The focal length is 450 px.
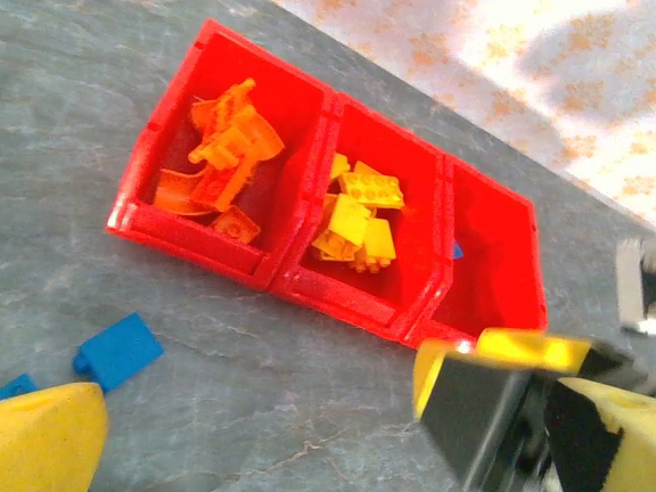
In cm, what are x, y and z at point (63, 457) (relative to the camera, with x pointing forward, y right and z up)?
(8.1, -4.9, -3.9)

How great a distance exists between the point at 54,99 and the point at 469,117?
0.516 meters

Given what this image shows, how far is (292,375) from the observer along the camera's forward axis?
1.137ft

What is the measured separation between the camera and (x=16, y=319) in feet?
0.892

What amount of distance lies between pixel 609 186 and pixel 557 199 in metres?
0.151

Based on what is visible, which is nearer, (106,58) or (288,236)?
(288,236)

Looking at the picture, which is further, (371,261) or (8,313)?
(371,261)

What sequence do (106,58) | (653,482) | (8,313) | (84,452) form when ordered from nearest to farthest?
(653,482) → (84,452) → (8,313) → (106,58)

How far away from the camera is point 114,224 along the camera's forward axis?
292mm

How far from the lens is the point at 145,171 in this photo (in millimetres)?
288

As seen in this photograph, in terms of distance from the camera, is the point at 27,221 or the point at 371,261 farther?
the point at 371,261

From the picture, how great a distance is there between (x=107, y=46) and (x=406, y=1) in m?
0.344

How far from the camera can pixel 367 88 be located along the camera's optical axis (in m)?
0.544

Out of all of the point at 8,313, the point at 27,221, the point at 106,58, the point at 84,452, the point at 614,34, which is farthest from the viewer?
the point at 614,34

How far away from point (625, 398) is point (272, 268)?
0.855ft

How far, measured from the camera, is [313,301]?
34.4 cm

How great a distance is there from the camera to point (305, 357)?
1.176 feet

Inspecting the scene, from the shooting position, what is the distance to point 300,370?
35.2 centimetres

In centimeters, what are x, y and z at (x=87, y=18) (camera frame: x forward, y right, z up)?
(38.7, -21.5, 20.3)

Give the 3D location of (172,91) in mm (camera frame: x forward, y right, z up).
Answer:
(303, -107, 106)

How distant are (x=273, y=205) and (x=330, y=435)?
0.617 feet

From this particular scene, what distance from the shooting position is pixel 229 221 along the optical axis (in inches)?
14.13

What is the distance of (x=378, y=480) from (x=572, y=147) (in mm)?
573
